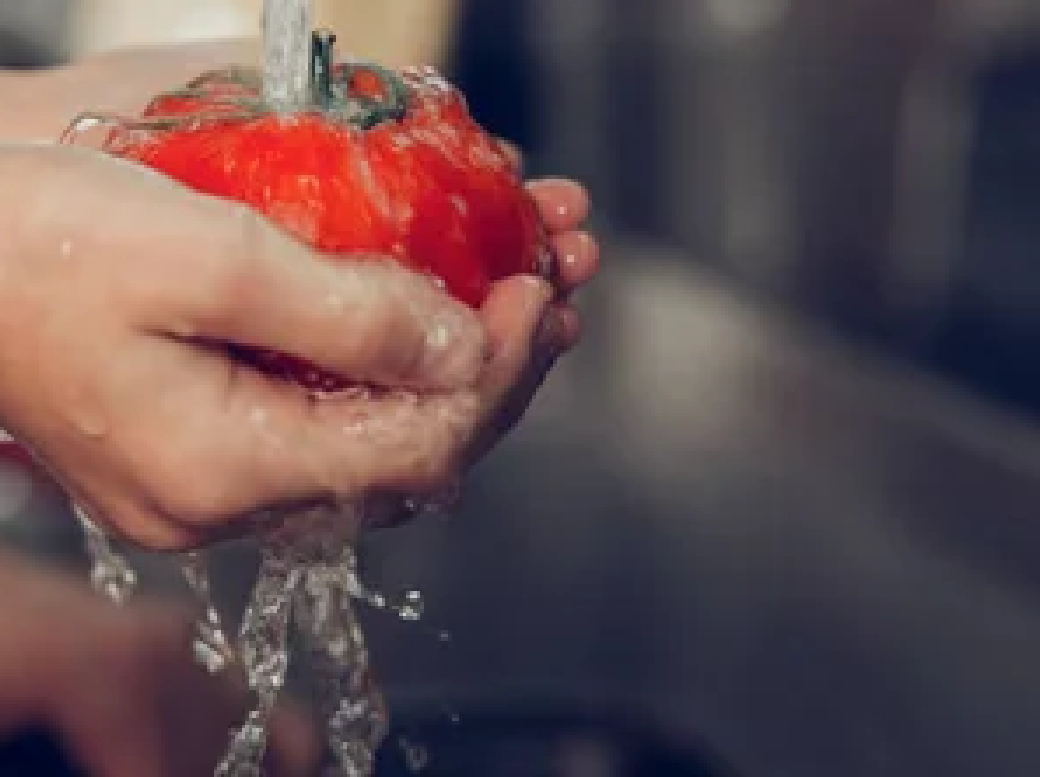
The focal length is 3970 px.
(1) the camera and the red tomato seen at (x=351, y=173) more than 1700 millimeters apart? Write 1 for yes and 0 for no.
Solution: 0
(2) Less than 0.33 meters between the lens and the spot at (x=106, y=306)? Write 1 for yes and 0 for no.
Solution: 0
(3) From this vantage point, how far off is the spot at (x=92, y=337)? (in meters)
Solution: The spot at (x=92, y=337) sits about 0.789 meters away.
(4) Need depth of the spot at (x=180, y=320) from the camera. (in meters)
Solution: The camera is 0.777 meters from the spot at (x=180, y=320).
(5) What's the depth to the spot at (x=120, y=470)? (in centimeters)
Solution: Estimated at 80.6 centimeters.
